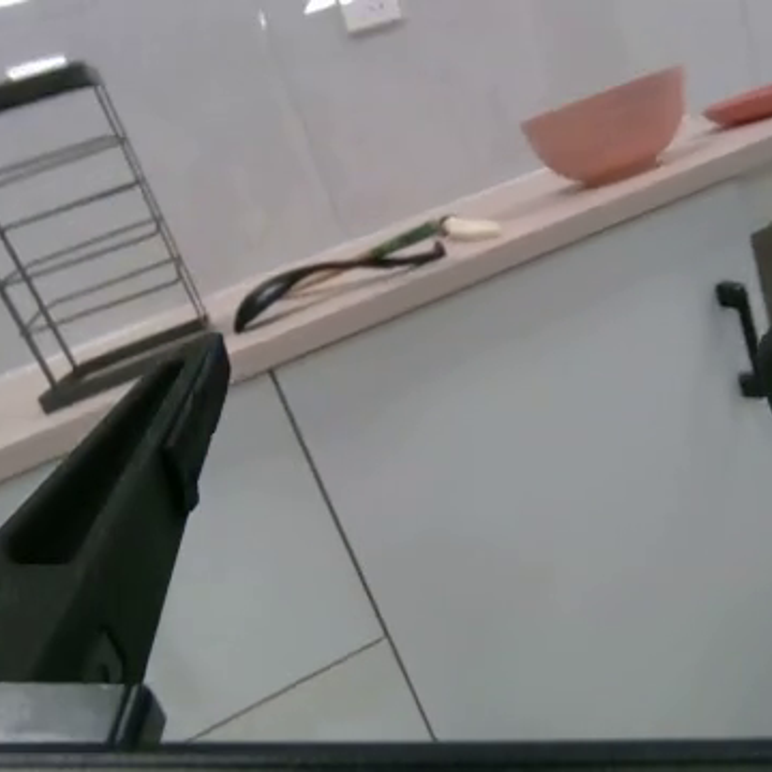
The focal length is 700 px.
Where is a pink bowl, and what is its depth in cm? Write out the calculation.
Location: (601, 140)
Endpoints: (542, 161), (683, 108)
Span in the image = √((683 - 542)² + (161 - 108)²) = 151 px
Actual span ≈ 12.5 cm
Distance from the camera = focal length · actual span / span in the image = 700 · 12.5 / 151 = 57.9 cm
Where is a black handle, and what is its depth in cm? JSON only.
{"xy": [734, 299], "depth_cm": 55.9}
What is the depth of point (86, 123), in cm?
91.5
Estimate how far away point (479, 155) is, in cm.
109.8
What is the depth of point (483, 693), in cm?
55.6
